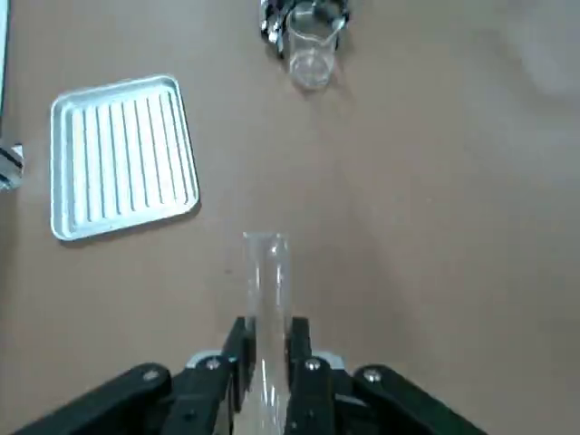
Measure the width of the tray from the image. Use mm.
204
